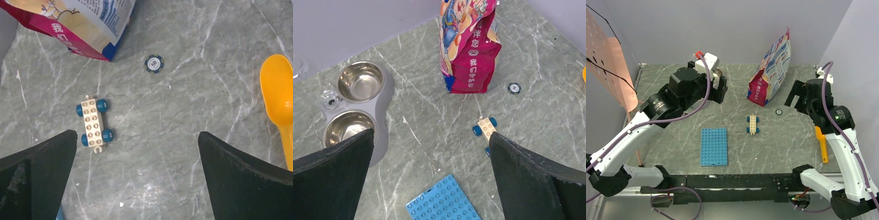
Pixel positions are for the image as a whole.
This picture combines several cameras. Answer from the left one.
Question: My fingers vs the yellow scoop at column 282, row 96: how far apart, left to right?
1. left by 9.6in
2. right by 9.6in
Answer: 2. right by 9.6in

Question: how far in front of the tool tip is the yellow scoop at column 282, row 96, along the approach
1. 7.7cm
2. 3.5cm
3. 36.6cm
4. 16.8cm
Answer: 4. 16.8cm

